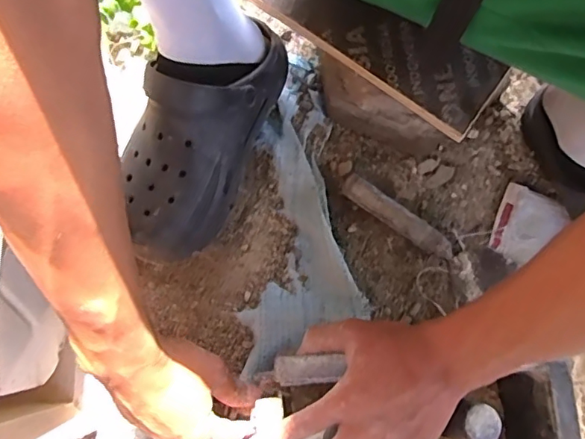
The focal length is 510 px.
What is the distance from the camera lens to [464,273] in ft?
1.781

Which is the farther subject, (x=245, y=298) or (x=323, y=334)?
(x=245, y=298)

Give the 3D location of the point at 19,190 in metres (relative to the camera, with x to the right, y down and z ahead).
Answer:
(-0.124, -0.013, 0.238)

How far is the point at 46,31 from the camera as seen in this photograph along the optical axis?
0.702 ft

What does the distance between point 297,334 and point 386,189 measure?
0.185 metres

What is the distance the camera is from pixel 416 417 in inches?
14.36

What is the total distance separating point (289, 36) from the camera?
61.3 cm

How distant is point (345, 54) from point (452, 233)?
0.225 metres

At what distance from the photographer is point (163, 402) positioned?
14.11 inches

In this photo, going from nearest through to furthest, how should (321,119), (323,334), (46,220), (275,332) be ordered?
(46,220)
(323,334)
(275,332)
(321,119)

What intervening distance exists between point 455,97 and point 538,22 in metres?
0.140

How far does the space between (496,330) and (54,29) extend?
0.273 metres

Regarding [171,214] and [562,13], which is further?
[171,214]

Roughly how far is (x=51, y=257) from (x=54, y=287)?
2.4cm

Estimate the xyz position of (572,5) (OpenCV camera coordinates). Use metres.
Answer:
(0.166, -0.127, 0.300)

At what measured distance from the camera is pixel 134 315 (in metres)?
0.319

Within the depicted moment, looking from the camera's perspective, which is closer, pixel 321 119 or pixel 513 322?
pixel 513 322

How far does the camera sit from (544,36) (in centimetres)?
32.0

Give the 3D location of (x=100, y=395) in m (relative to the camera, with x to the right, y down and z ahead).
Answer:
(-0.180, 0.165, 0.486)

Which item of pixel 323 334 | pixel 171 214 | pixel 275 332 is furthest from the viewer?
pixel 275 332

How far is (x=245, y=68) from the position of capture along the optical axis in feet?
1.613

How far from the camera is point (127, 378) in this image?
344 mm

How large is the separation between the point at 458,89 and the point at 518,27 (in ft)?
0.420
